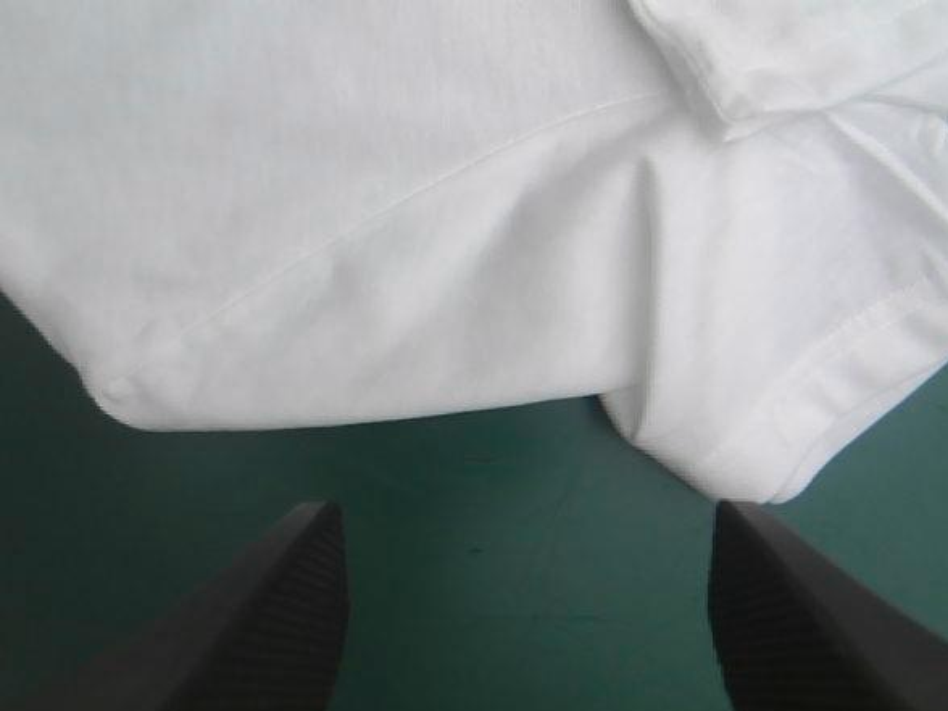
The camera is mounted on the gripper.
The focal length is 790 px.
How far does the TCP still need to travel forward to reach the level of the folded-over sleeve near (758,63)? A rough figure will do. Looks like 12 cm.
Relative to my fingertips, how far to the side is the T-shirt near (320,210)? A rough figure will do. 5 cm to the left, roughly.
side-to-side offset of the folded-over sleeve near (758,63) from fingertips
A rough figure will do. About 6 cm to the right, I think.
Is the T-shirt beyond where the jaws end up after a 4.4 cm advance along their pointing direction? (yes/no) Yes.
